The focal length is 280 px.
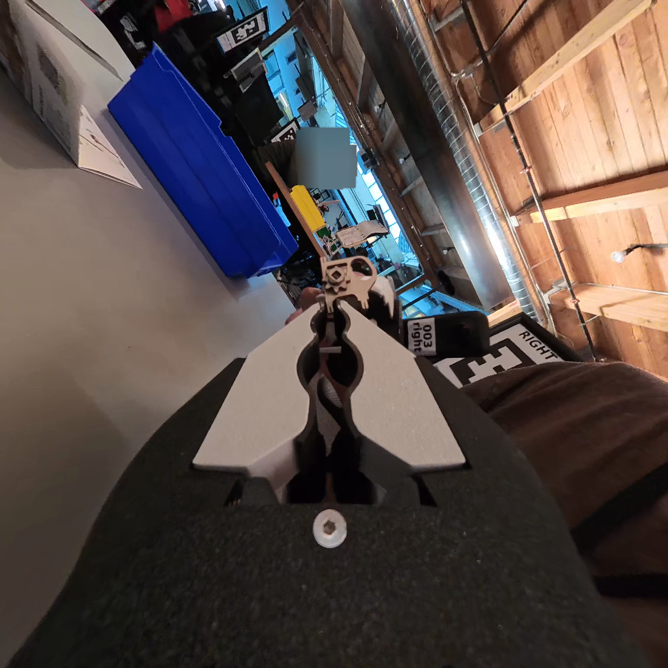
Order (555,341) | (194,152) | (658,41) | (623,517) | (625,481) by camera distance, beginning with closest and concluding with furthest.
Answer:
1. (623,517)
2. (625,481)
3. (194,152)
4. (555,341)
5. (658,41)

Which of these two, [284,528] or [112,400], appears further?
[112,400]

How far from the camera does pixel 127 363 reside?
0.197 m

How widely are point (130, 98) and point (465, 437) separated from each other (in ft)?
1.761

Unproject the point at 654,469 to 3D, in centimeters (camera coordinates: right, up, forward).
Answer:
(26.3, -11.1, 23.0)

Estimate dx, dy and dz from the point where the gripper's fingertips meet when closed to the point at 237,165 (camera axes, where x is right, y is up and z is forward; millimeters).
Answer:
(-194, 323, 409)

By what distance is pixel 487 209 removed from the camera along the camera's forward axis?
3454 millimetres

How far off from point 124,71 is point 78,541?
0.747 m

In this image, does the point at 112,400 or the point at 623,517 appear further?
the point at 623,517

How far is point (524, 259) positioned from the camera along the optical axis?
353.1 centimetres

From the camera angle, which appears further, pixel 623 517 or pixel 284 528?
pixel 623 517

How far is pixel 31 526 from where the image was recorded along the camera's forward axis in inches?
4.53

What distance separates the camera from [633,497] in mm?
219

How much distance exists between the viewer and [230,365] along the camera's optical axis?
0.093 metres

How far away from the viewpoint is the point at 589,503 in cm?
23.3

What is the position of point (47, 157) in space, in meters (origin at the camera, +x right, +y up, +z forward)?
(-0.236, 0.145, 0.231)

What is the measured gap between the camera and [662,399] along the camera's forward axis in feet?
0.900

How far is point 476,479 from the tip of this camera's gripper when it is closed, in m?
0.107

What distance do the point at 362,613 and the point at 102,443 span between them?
176 mm

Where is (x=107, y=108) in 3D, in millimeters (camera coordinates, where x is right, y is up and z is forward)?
(-303, 302, 375)

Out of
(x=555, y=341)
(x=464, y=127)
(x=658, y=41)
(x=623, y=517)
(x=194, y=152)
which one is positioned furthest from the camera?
(x=464, y=127)

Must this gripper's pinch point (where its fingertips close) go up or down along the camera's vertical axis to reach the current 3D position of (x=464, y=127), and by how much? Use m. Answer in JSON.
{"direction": "up", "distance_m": 2.359}

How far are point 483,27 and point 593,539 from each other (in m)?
4.741

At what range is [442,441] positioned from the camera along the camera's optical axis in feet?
0.228

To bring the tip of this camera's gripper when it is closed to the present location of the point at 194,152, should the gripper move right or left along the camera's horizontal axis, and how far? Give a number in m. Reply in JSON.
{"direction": "left", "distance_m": 0.190}

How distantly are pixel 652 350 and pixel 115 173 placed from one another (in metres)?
4.871

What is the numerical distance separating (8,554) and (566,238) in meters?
4.721
